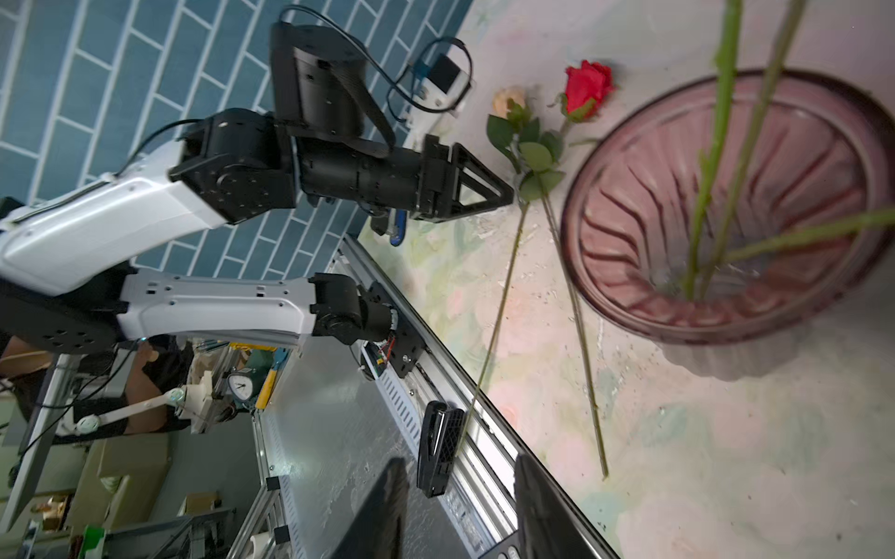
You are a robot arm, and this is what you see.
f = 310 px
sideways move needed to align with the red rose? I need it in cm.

15.9 cm right

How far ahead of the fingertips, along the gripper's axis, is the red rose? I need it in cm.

36.1 cm

